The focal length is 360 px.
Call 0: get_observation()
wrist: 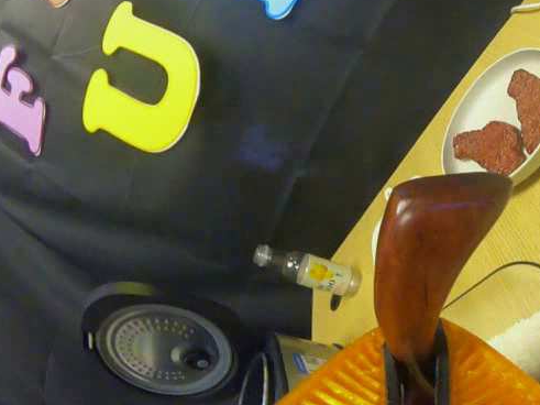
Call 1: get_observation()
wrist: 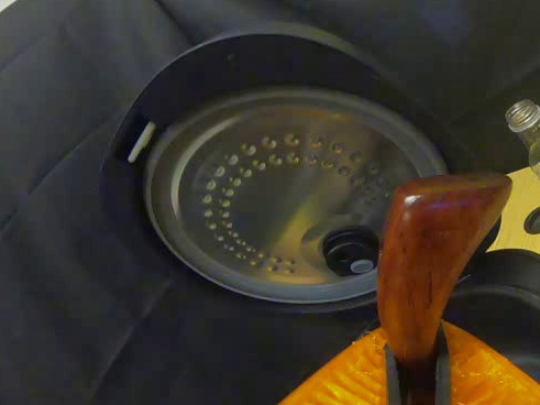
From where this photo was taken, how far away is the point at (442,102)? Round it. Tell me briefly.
Its depth is about 53 cm.
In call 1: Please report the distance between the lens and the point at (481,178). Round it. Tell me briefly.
It's about 8 cm away.
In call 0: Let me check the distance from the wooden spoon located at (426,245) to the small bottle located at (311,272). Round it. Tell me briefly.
I'd say 52 cm.
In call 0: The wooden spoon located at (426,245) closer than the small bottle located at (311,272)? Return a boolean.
true
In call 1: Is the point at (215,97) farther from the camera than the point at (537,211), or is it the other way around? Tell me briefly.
It's the point at (537,211).
